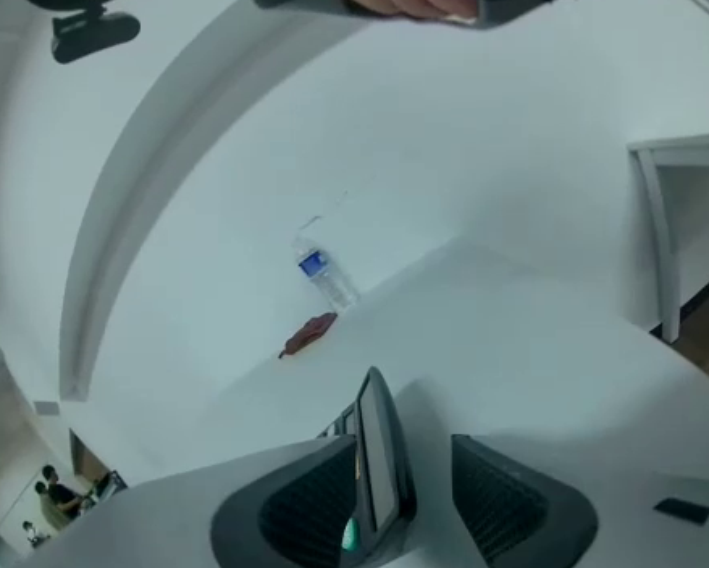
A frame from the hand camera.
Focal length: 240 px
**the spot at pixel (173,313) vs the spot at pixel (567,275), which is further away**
the spot at pixel (173,313)

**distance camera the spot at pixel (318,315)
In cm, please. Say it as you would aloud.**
sixty-five centimetres

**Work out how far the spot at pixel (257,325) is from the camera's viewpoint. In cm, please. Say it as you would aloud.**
sixty-nine centimetres

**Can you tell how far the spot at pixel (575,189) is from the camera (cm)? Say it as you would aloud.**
forty-four centimetres

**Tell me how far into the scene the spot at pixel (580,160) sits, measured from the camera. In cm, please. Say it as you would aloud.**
forty-one centimetres

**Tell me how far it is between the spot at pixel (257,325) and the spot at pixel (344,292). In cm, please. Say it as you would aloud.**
twenty-eight centimetres

